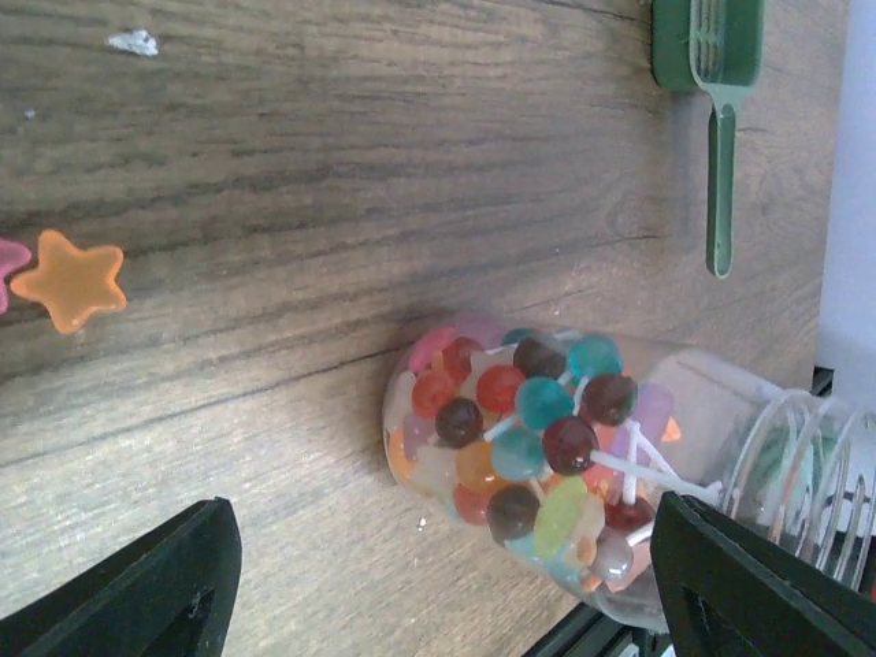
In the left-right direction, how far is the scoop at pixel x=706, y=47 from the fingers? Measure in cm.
15.1 cm to the right.
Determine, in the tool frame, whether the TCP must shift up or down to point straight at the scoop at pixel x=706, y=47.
Up.
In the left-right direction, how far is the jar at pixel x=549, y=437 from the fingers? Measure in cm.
2.7 cm to the right.
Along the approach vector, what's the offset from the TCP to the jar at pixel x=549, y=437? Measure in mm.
About 43 mm.
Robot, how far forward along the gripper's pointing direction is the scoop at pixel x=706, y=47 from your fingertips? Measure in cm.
About 27.5 cm.
